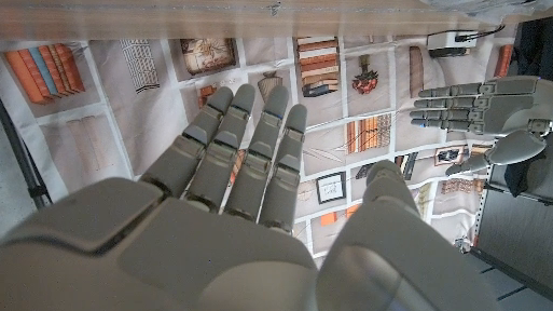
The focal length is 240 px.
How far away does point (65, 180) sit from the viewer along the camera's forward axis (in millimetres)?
621

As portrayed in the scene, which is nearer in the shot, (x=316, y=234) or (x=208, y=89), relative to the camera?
(x=208, y=89)

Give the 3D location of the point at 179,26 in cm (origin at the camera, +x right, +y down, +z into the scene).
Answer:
(-19.9, -24.4, 48.4)

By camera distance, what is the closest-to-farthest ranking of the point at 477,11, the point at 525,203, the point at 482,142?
the point at 477,11 < the point at 482,142 < the point at 525,203

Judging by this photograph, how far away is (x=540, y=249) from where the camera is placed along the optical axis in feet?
5.836

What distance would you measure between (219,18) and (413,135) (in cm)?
79.8

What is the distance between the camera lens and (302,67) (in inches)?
29.01

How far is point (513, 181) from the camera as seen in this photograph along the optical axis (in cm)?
186.9

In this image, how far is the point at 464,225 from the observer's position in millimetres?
1133

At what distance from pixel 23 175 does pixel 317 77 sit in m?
0.857

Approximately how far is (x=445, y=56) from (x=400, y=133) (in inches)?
11.20

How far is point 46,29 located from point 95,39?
115 mm

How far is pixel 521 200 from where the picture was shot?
1.866 metres

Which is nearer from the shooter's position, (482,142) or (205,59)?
(205,59)

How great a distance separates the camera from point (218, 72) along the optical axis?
2.180 ft

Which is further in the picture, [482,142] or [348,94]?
[482,142]

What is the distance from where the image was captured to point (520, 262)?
75.45 inches

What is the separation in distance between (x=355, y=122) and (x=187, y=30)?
1.908 feet

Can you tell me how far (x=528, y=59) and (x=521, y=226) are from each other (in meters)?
1.161

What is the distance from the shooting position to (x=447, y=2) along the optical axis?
1.065 ft

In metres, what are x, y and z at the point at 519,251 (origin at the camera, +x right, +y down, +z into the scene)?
(1.864, 0.679, 1.915)

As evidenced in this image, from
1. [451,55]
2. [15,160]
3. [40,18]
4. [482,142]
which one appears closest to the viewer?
[40,18]

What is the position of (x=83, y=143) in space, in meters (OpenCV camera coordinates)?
(-0.509, -0.030, 0.611)
